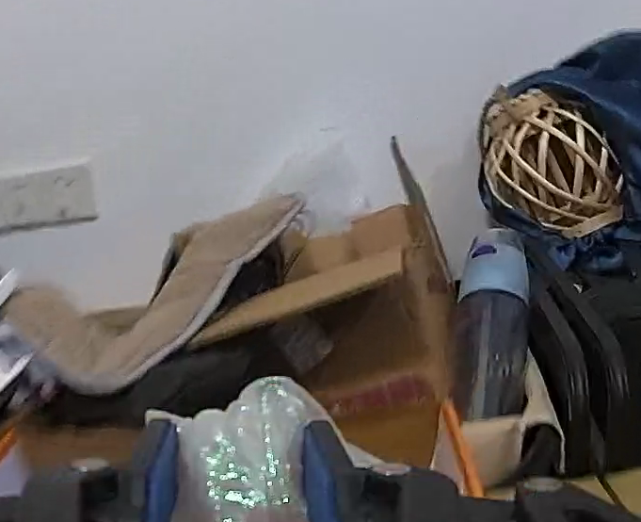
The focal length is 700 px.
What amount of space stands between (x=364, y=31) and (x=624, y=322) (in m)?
0.559

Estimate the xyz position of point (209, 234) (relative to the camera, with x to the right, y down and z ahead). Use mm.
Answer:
(-119, -29, 749)

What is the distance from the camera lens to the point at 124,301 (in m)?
1.070

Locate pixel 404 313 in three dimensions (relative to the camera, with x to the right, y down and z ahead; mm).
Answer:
(78, 48, 649)

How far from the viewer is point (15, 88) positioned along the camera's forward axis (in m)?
1.001

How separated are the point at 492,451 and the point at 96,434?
305 mm

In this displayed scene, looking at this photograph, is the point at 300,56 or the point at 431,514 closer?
the point at 431,514

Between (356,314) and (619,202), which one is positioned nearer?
(356,314)

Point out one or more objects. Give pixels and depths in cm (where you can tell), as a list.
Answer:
- wicker ball [552,162]: 84.5 cm
- clear glittery plastic bag [247,497]

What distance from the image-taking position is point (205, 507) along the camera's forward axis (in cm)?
13.0

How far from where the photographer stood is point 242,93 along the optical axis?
39.39 inches

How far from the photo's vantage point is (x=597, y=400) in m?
0.488

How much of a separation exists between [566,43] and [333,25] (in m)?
0.351

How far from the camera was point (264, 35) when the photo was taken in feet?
3.220

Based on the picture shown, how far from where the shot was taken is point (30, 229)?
104.7 centimetres

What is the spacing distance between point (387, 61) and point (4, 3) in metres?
0.602

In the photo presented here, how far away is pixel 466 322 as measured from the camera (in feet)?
2.116

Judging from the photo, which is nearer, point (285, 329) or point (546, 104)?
point (285, 329)
